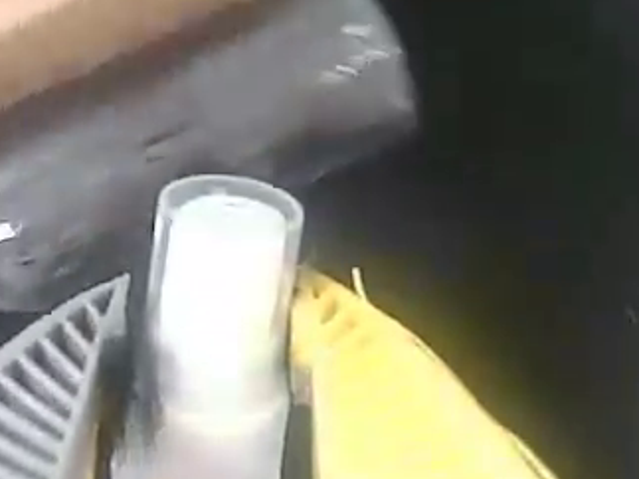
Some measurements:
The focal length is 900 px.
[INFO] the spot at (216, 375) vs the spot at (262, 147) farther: the spot at (262, 147)
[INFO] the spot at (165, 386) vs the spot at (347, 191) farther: the spot at (347, 191)
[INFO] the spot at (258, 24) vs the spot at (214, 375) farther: the spot at (258, 24)
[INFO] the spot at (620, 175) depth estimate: 21.6 centimetres
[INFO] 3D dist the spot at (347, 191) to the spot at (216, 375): 9.8 centimetres
